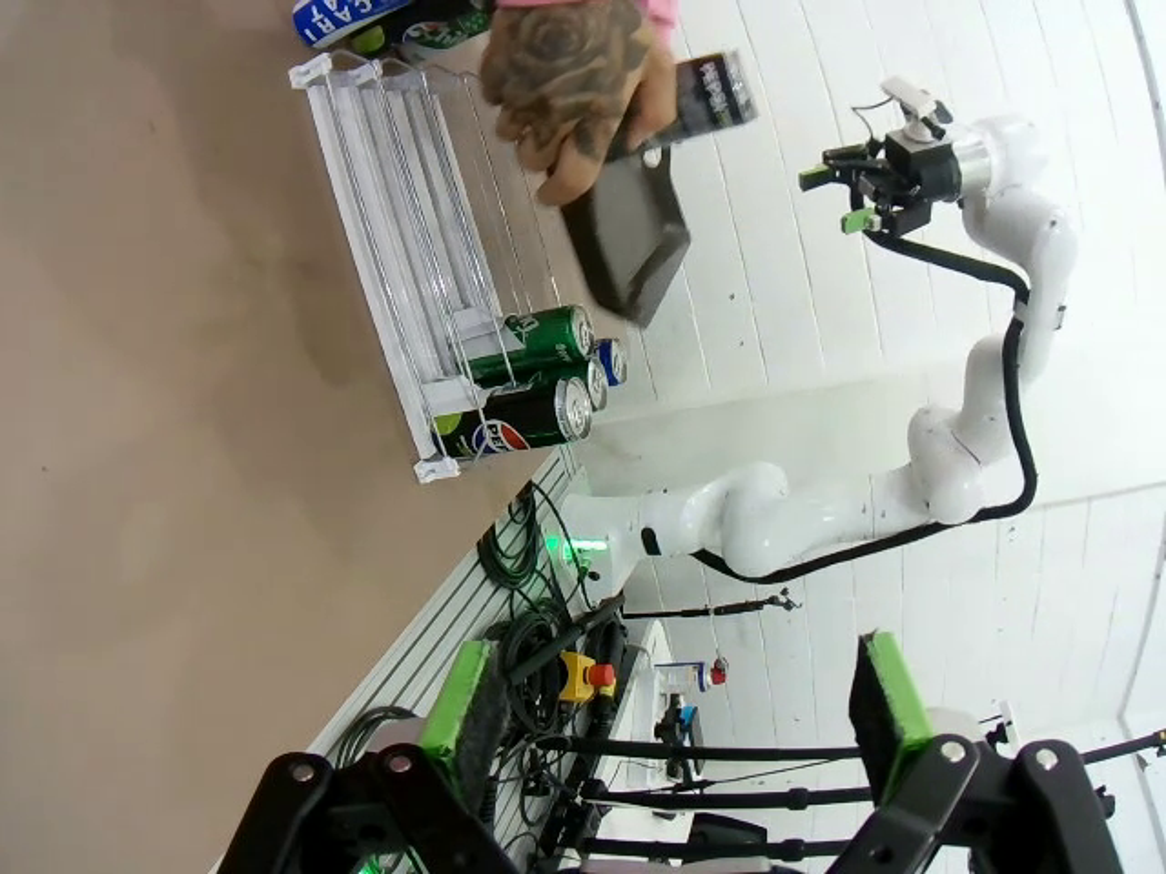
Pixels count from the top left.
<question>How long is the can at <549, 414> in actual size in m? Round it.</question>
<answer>0.14 m</answer>
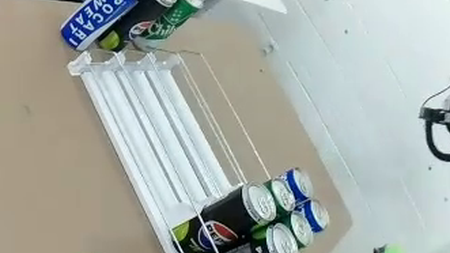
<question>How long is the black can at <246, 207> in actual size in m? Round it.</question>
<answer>0.14 m</answer>
